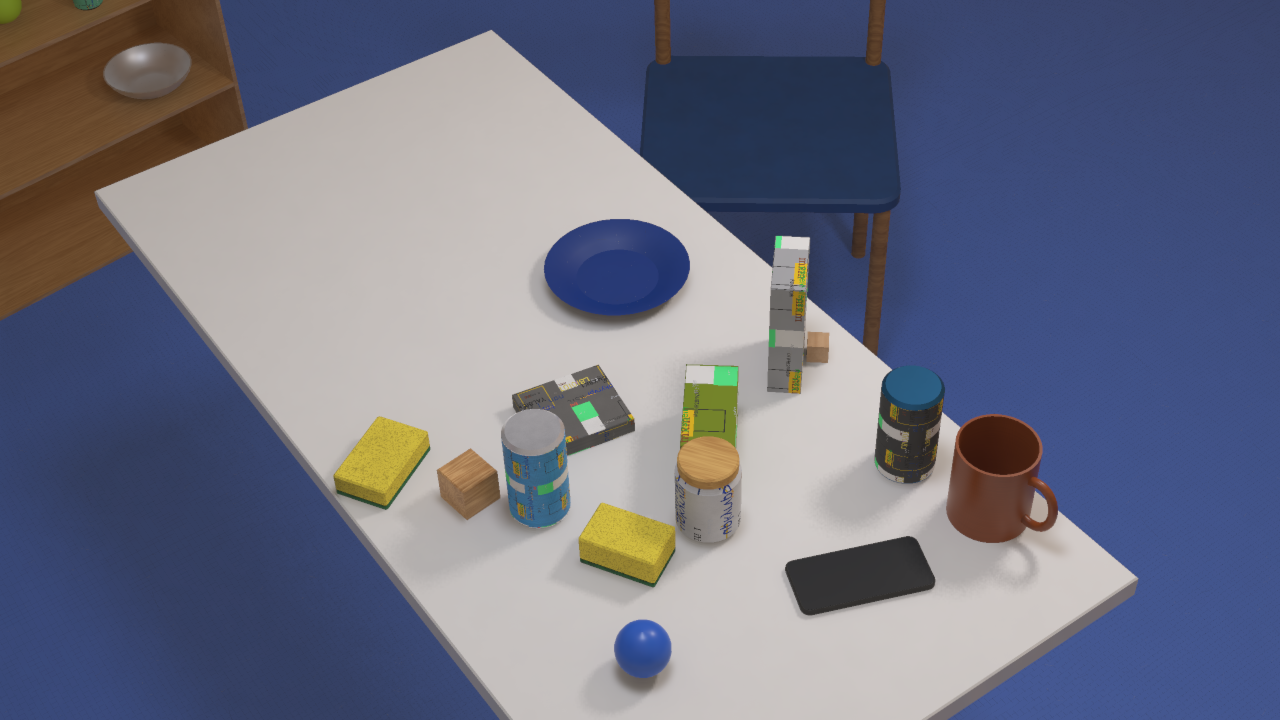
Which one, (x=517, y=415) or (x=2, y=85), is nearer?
(x=517, y=415)

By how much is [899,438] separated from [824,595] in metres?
0.190

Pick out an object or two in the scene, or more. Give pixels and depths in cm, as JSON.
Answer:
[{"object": "cube", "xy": [817, 347], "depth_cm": 204.5}]

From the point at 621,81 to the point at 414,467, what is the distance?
7.111 feet

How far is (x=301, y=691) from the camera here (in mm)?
2820

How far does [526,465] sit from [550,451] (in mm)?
30

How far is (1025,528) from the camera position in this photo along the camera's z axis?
6.148 feet

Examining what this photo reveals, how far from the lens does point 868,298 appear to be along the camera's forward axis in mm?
3099

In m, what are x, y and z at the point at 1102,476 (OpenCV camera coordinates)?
(0.806, 0.203, 3.100)

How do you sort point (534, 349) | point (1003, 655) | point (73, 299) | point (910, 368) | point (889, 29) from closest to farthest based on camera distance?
point (1003, 655), point (910, 368), point (534, 349), point (73, 299), point (889, 29)

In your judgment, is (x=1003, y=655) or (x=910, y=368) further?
(x=910, y=368)

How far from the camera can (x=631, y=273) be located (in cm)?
217.6

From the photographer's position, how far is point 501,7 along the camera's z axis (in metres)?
4.206

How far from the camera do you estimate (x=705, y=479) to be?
1.803 m

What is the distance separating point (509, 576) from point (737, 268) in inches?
21.26

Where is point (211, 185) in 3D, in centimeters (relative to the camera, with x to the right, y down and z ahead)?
(-56.1, -22.8, 232.8)

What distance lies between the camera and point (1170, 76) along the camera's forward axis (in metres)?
3.937

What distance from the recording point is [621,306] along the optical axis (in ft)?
6.981
